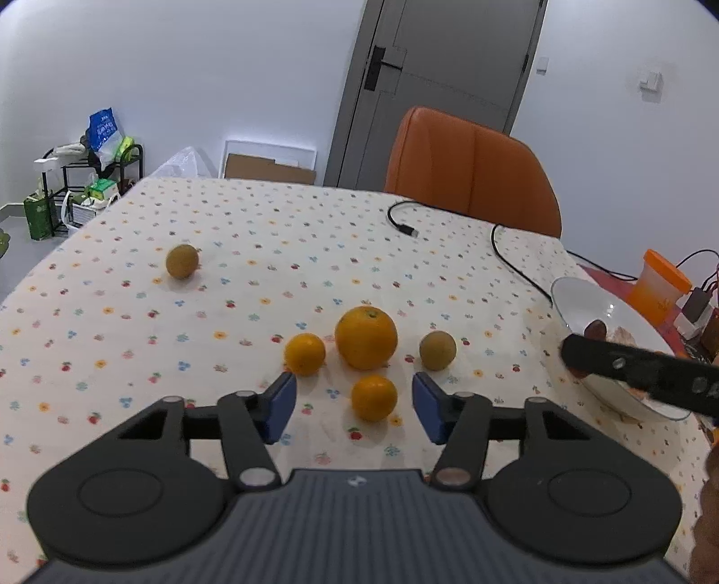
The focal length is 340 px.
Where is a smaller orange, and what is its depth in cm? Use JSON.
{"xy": [304, 353], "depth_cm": 18.3}
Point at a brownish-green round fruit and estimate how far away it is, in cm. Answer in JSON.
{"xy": [437, 351], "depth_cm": 21.2}
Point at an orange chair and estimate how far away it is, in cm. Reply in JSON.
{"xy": [472, 170], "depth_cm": 62.9}
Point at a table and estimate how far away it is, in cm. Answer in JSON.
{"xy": [252, 251], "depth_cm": 28.6}
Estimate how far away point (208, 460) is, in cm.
13.4
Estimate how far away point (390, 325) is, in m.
0.20
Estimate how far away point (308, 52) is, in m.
1.22
